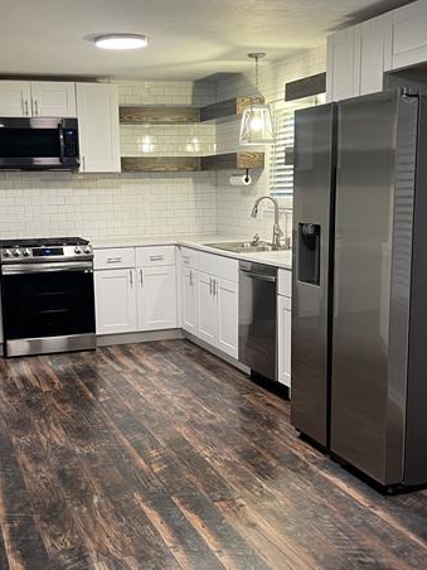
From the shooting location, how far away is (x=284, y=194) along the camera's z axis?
573 cm

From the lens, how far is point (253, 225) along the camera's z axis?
6240 millimetres

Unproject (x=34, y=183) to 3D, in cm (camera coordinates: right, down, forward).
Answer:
(-163, -92, 639)

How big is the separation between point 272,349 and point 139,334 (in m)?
1.96

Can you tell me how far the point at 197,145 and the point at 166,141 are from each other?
0.30m

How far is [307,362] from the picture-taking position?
3.81m

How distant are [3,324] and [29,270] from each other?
0.51m

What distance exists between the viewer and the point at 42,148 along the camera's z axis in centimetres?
597

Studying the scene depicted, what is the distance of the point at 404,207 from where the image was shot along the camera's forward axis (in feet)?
10.1

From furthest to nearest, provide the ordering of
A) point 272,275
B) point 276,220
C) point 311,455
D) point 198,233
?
point 198,233 → point 276,220 → point 272,275 → point 311,455

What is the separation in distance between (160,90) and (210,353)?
260cm

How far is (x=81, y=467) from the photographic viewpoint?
3.59 m

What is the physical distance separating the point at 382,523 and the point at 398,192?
4.63ft

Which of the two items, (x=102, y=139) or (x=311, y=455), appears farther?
(x=102, y=139)

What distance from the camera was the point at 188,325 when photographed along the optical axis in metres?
6.22

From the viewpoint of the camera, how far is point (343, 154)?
11.2 ft

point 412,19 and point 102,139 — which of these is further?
point 102,139

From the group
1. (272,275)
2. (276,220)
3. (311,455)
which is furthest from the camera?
(276,220)

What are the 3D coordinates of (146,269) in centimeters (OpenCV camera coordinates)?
(-59, -14, 621)

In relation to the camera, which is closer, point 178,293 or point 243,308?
point 243,308

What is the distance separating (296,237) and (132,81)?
3.42m

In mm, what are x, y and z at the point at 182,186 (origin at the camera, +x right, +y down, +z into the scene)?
(-312, -970, 6957)

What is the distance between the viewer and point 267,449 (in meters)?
3.81
